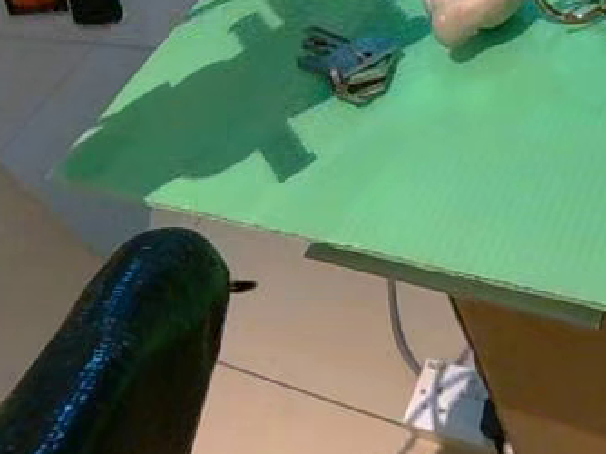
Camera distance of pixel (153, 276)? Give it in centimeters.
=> Somewhere near 8.7 cm.
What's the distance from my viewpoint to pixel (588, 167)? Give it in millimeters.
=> Looks like 208 mm.
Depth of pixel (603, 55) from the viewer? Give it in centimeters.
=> That's 23.3 cm.
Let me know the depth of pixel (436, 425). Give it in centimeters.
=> The camera is 73.9 cm from pixel (436, 425).
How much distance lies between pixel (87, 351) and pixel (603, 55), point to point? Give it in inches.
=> Roughly 8.3 in in a straight line.
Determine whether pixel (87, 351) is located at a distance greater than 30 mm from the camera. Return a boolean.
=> true
